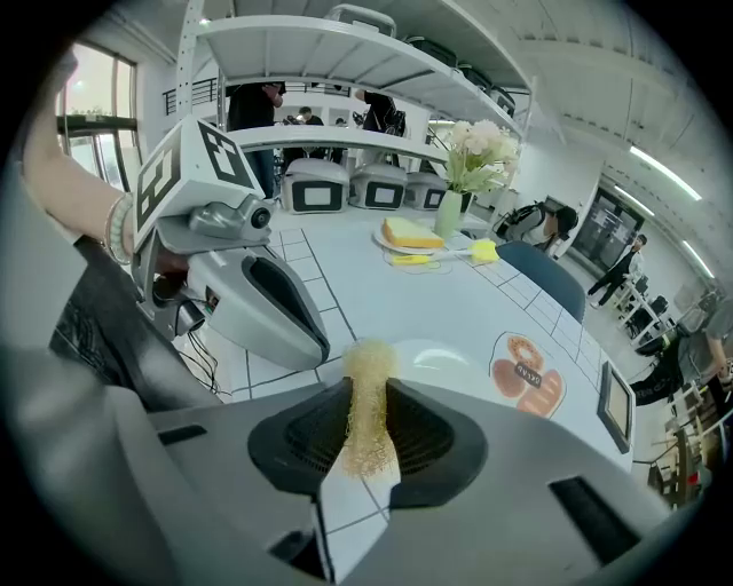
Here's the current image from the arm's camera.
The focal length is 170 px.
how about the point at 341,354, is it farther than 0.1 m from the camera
yep
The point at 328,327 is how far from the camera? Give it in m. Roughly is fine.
approx. 0.20 m
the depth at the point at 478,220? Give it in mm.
approx. 1379 mm
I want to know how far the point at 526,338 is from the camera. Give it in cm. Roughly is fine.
approx. 21 cm
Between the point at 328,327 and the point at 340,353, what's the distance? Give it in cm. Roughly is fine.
approx. 4 cm
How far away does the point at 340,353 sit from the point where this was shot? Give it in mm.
approx. 178 mm
